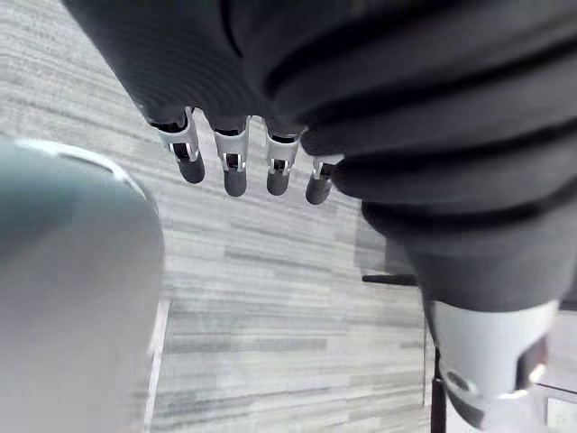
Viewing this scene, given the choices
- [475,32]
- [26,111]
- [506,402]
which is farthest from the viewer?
[26,111]

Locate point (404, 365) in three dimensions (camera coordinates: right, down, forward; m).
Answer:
(0.346, 0.440, 0.852)

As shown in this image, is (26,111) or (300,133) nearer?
(300,133)

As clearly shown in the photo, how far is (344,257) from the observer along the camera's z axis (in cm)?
77.9

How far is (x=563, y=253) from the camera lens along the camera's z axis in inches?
2.92

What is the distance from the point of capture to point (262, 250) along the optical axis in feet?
2.126

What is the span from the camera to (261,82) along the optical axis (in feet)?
0.231

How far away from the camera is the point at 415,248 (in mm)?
86

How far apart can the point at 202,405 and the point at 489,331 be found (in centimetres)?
59.3

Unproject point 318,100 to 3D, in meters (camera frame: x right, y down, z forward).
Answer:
(0.006, -0.032, 0.068)

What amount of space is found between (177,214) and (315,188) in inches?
17.40

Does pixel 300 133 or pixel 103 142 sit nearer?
pixel 300 133

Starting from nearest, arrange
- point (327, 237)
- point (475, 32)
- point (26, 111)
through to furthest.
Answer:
point (475, 32), point (26, 111), point (327, 237)

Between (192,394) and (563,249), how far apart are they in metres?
0.617

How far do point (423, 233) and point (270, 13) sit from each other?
66 mm

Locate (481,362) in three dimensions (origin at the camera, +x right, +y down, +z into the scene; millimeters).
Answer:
(73, 53, 105)

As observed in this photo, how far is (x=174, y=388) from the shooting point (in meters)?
0.511

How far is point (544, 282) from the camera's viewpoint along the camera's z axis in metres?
0.079

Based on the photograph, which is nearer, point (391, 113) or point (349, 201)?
point (391, 113)

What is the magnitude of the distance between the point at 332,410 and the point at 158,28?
2.735 ft

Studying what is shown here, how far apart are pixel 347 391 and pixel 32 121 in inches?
35.31

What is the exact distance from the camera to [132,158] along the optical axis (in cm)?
52.5

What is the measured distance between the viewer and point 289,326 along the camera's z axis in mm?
661
